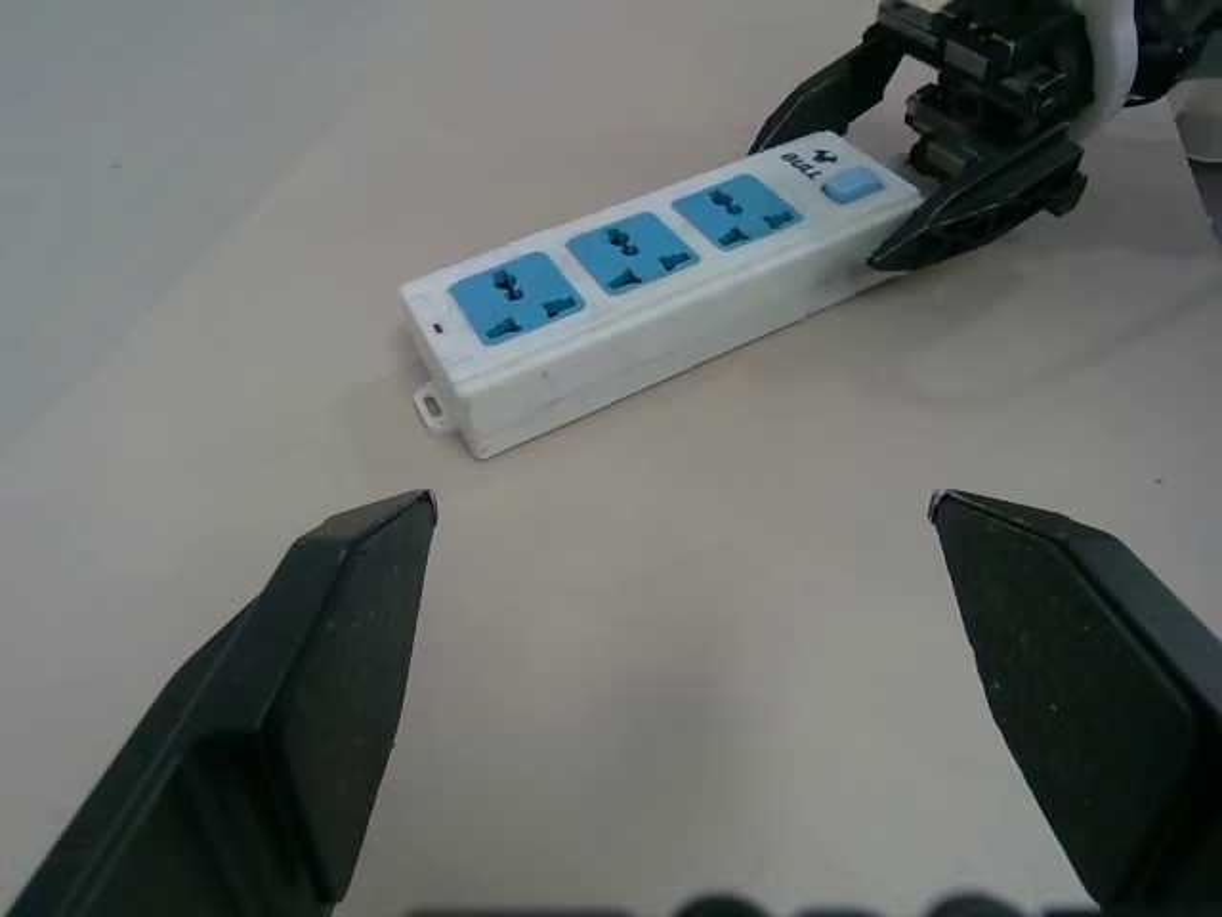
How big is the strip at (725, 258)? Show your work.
Actual span: about 16.9 cm
Edges: (431, 377), (909, 185)
Span in the image = sqrt((909 - 431)^2 + (377 - 185)^2) = 515 px
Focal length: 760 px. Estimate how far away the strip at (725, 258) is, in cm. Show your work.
Distance = focal length * actual span / span in the image = 760 * 16.9 / 515 = 24.9 cm
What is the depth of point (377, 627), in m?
0.079
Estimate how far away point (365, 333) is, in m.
0.271
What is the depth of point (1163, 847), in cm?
6.2
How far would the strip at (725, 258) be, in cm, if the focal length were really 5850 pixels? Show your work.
Distance = focal length * actual span / span in the image = 5850 * 16.9 / 515 = 192.0 cm
